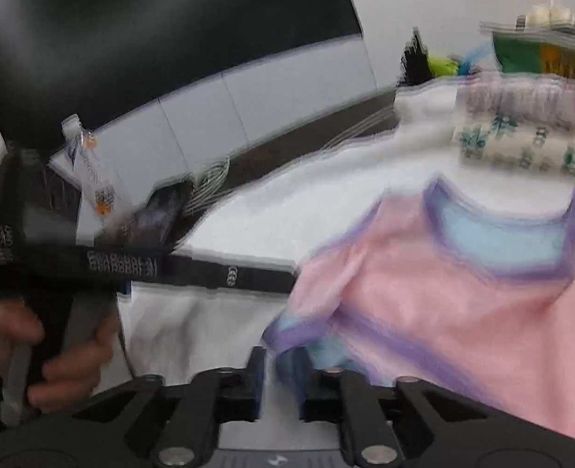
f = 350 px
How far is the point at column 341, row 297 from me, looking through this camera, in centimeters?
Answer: ~22.0 cm
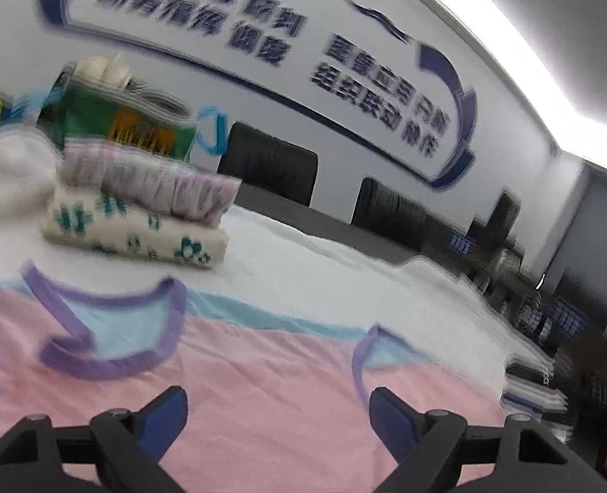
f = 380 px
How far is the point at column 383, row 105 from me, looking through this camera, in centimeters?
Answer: ~293.1 cm
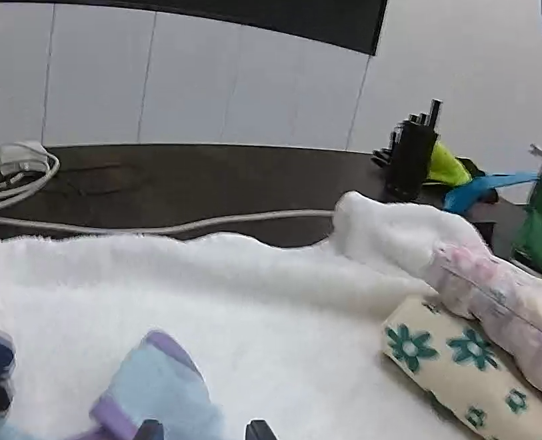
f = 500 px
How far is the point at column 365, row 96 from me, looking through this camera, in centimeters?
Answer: ~270.8 cm
